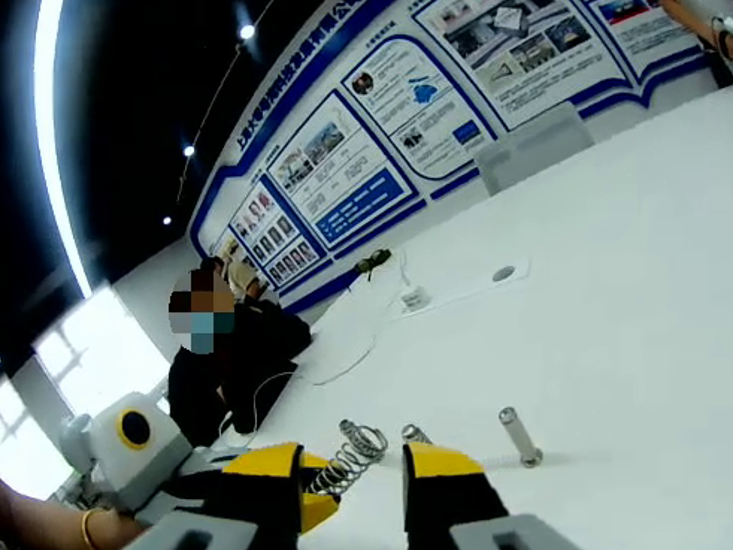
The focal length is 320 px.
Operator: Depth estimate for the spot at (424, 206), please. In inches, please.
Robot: 94.5 inches
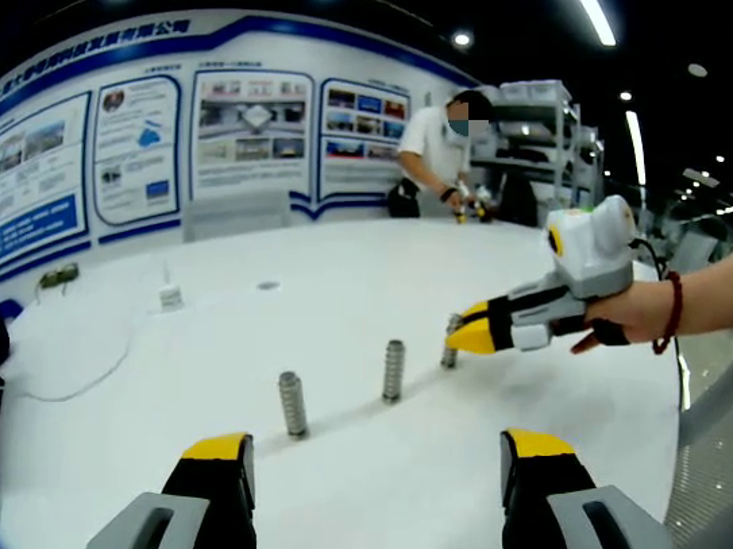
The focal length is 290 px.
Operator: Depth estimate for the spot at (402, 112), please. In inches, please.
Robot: 99.2 inches
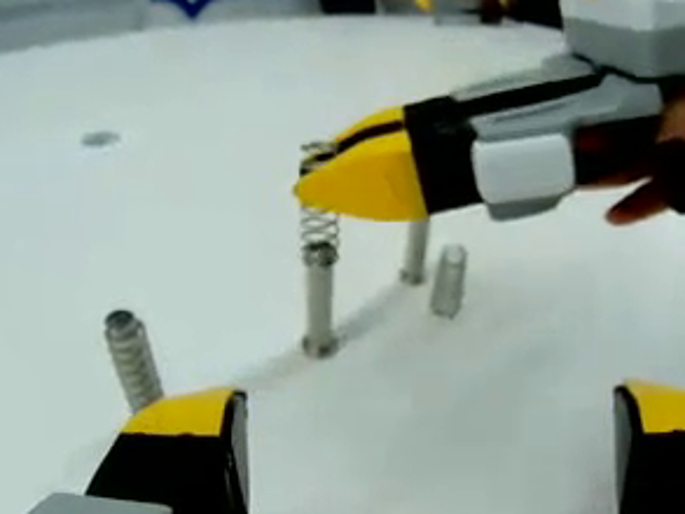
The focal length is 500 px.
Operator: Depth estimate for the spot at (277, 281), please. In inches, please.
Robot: 11.0 inches
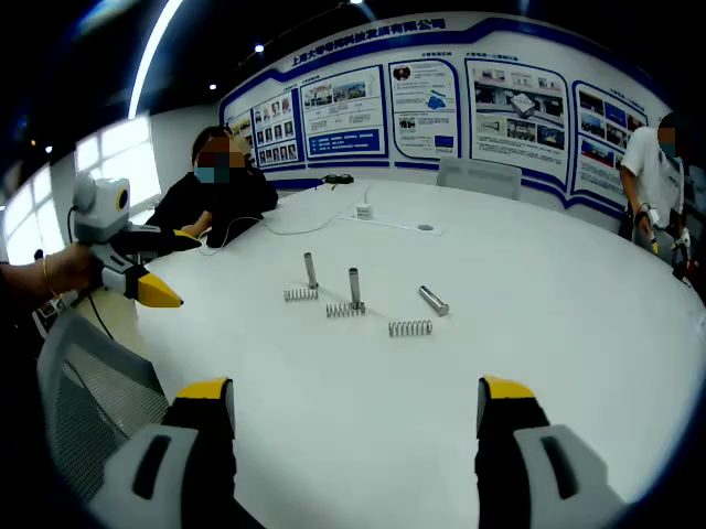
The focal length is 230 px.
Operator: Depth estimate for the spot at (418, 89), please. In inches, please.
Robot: 64.5 inches
